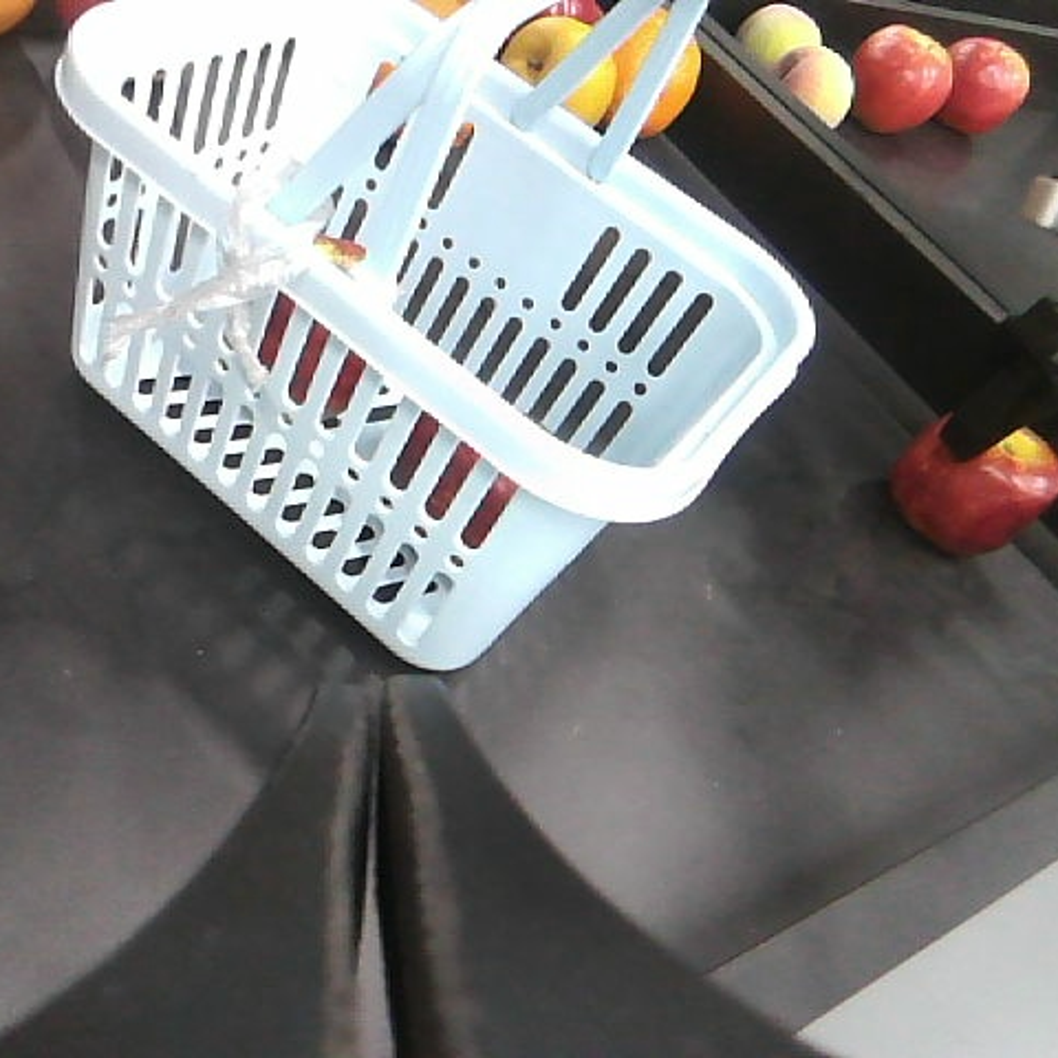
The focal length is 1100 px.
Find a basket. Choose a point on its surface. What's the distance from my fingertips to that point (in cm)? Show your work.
Where the fingertips would meet: at (372, 762), depth ≈ 12.0 cm
Basket: at (547, 347), depth ≈ 55.0 cm
Forward = object depth - fingertip depth = 55.0 - 12.0 = 43.0 cm
Right of the fingertips ≈ 8.8 cm
Down from the fingertips ≈ -10.1 cm
Straight-line distance = √(forward² + right² + down²) = √(43.0² + 8.8² + (-10.1)²) = 45.0 cm
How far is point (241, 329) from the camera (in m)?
0.38
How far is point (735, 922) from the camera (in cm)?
42.2
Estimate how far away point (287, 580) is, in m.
0.45
